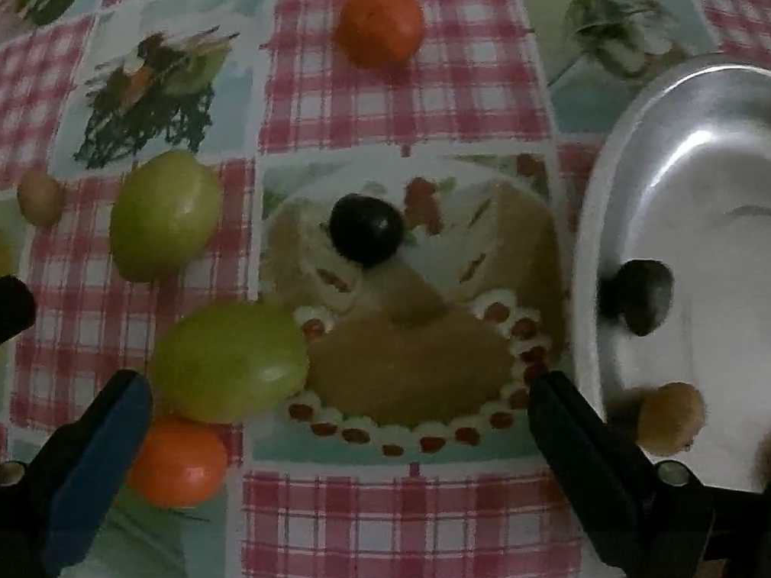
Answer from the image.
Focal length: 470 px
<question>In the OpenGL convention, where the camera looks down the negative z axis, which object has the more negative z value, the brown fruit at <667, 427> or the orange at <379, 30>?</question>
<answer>the orange</answer>
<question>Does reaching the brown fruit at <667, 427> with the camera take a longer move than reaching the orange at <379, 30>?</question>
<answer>no</answer>
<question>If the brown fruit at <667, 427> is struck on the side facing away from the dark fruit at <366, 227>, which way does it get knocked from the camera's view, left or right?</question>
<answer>left</answer>
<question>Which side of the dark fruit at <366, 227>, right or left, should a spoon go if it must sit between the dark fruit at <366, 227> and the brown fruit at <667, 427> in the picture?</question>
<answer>right</answer>
